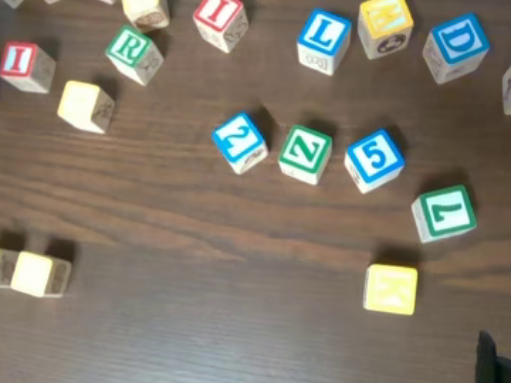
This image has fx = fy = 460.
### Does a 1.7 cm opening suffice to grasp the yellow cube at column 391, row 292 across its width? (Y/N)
N

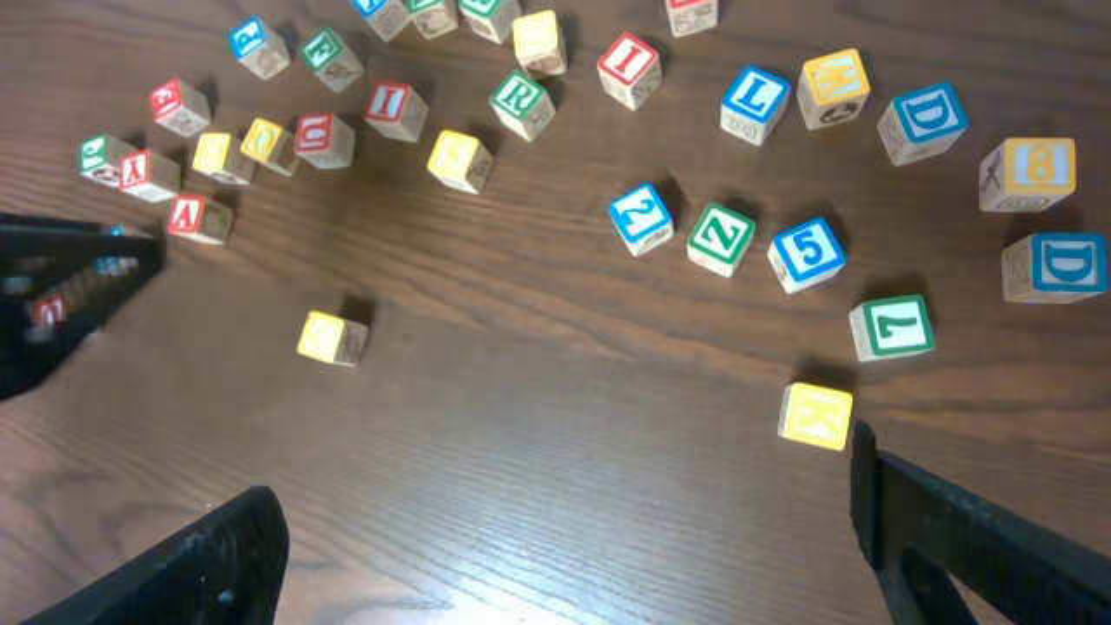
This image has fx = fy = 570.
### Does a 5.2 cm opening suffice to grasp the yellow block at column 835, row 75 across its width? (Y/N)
Y

